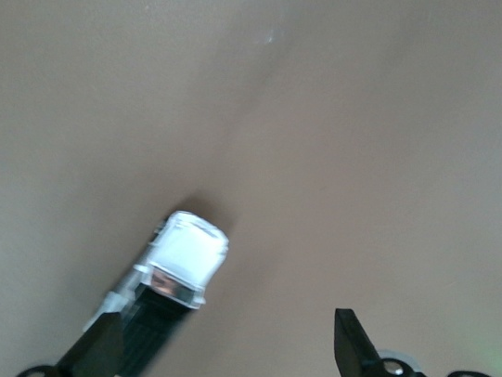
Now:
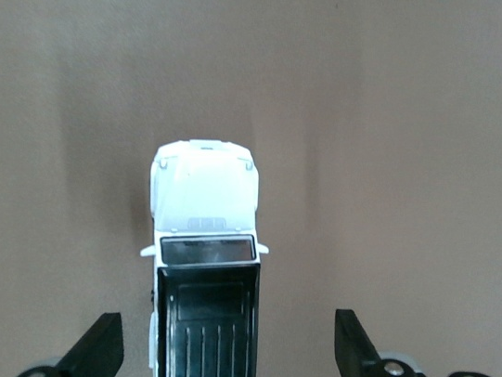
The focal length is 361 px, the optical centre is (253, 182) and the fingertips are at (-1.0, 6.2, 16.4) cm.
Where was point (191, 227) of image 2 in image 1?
[172, 269]
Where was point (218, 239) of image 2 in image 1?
[181, 283]
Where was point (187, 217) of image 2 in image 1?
[173, 262]
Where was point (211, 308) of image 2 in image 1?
[156, 319]
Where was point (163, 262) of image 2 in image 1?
[150, 282]
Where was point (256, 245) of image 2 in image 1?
[197, 297]
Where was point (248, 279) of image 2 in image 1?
[182, 314]
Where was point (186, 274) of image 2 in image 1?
[156, 295]
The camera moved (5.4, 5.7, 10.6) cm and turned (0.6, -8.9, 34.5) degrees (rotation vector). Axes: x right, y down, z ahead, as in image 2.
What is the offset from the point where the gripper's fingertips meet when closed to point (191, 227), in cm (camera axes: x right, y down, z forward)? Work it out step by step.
Same point in image 1: (172, 269)
Lens distortion: small
With the camera's turn undone = (172, 269) rotated by (-0.6, 8.9, -34.5) degrees = (290, 286)
Parallax in x = 290 − 191 = 99 px
Pixels from centre = 290 − 253 = 37 px
Depth = (focal length × move right − pixels from centre × move ahead) / parallax = (361 × 5.4 − 37 × 10.6) / 99 = (1949.4 − 392.2) / 99 = 1557.2 / 99 = 15.7 cm
Right of the camera = (x − centre x) × depth / focal length = (191 − 253) × 15.7 / 361 = -2.7 cm
Down from the camera = (y − centre y) × depth / focal length = (227 − 182) × 15.7 / 361 = 2.0 cm
Offset = (right, down, depth) − fingertips = (-2.7, 2.0, 15.7) − (-1.0, 6.2, 16.4) = (-1.7, -4.2, -0.7) cm
Would closing now pinch that exact spot? no
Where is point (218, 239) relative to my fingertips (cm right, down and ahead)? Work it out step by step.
Same point in image 1: (181, 283)
Lens distortion: small
With the camera's turn undone = (181, 283) rotated by (-0.6, 8.9, -34.5) degrees = (305, 293)
Parallax in x = 305 − 218 = 87 px
Pixels from centre = 305 − 253 = 52 px
Depth = (focal length × move right − pixels from centre × move ahead) / parallax = (361 × 5.4 − 52 × 10.6) / 87 = (1949.4 − 551.2) / 87 = 1398.2 / 87 = 16.1 cm
Right of the camera = (x − centre x) × depth / focal length = (218 − 253) × 16.1 / 361 = -1.6 cm
Down from the camera = (y − centre y) × depth / focal length = (239 − 182) × 16.1 / 361 = 2.5 cm
Offset = (right, down, depth) − fingertips = (-1.6, 2.5, 16.1) − (-1.0, 6.2, 16.4) = (-0.6, -3.7, -0.3) cm
Would closing now pinch that exact spot? no
